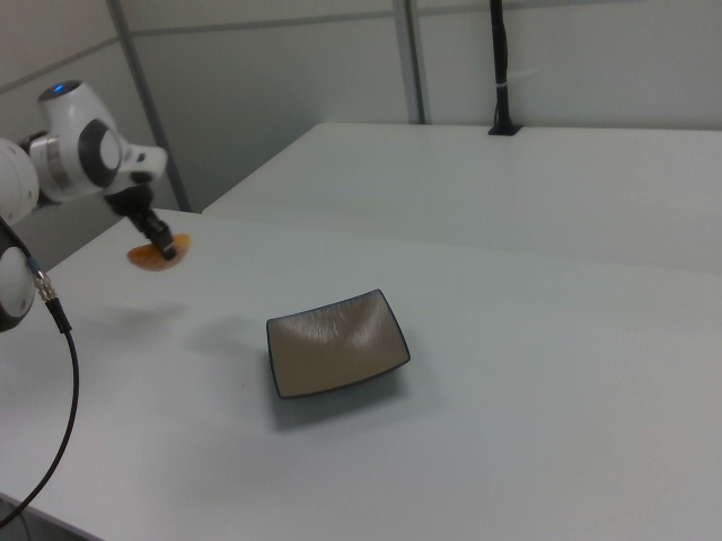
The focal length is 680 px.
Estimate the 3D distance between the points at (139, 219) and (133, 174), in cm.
11.4
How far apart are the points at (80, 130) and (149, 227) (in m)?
0.238
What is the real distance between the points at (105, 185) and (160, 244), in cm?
19.9
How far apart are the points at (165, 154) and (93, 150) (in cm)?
17.0
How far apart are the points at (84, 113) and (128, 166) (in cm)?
11.5
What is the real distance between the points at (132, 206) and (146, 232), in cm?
6.7
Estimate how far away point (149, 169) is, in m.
1.093
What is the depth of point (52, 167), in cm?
96.8
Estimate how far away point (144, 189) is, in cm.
115.1
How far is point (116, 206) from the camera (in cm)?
114.2
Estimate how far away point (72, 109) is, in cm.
99.5
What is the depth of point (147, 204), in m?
1.160
